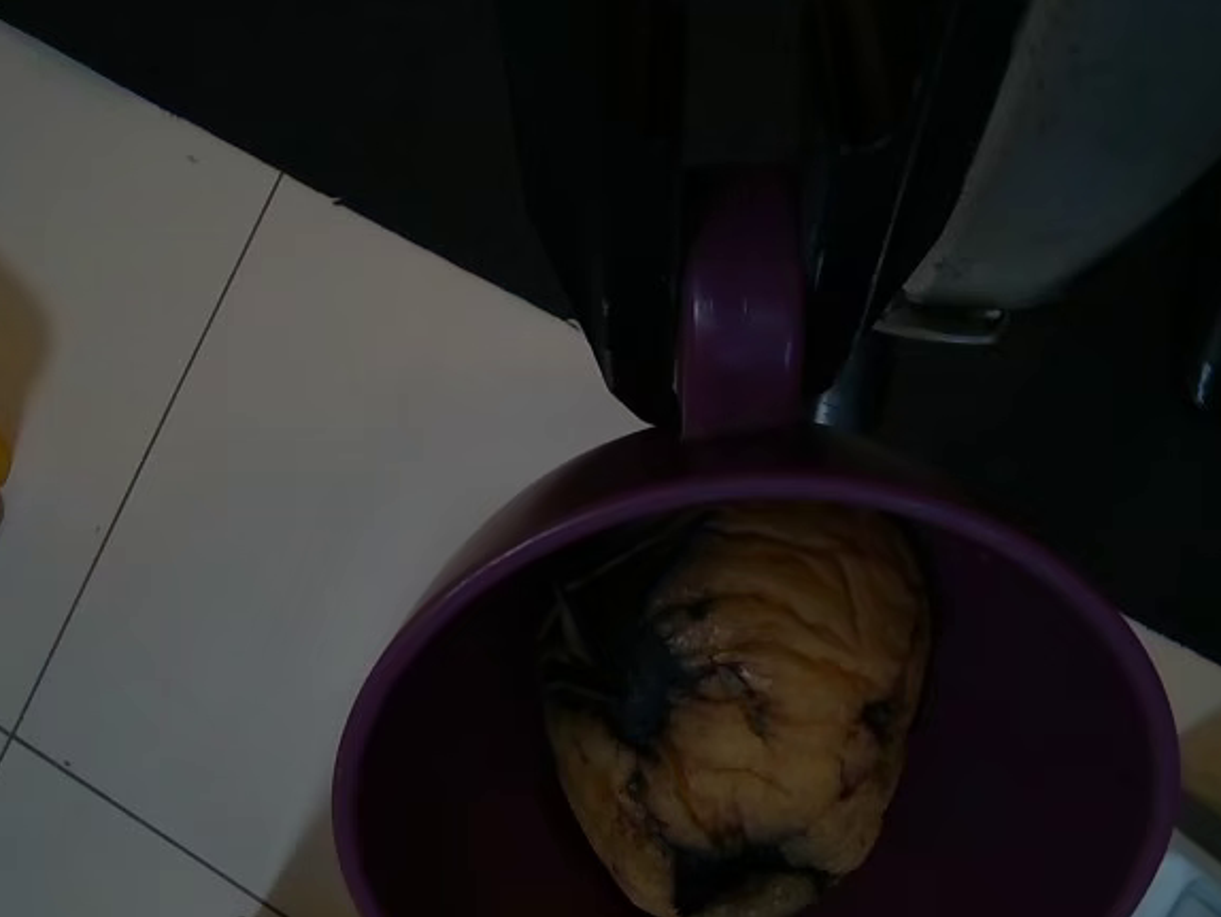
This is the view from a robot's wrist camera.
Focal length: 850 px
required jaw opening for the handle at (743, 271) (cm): 1.1
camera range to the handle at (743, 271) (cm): 7.6
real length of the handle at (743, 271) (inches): 1.0
